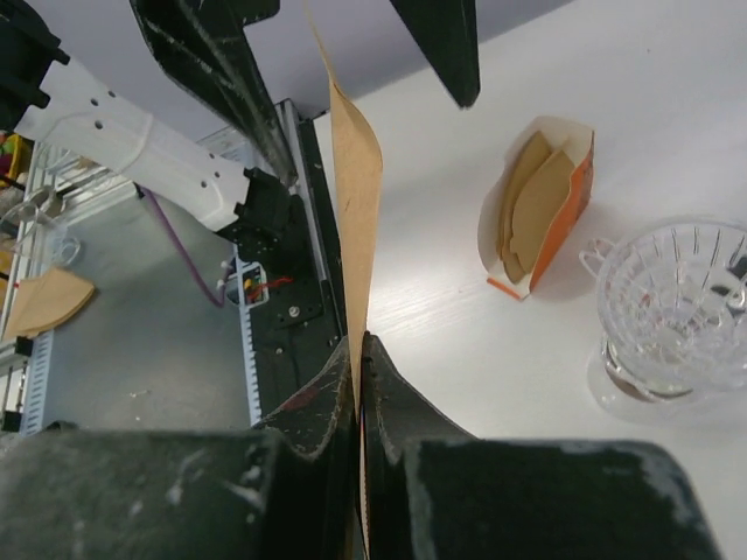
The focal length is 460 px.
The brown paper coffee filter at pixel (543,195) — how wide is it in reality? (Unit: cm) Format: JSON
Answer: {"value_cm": 4.1}
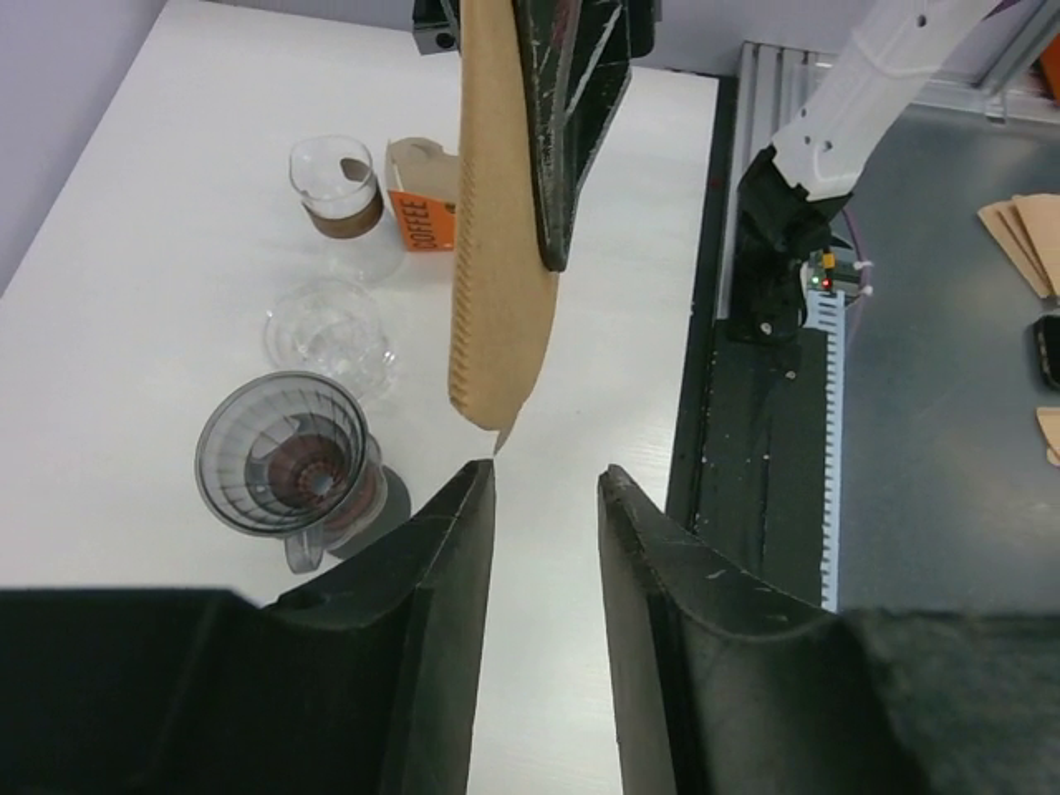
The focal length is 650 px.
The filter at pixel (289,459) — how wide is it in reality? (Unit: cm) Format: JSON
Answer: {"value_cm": 10.0}
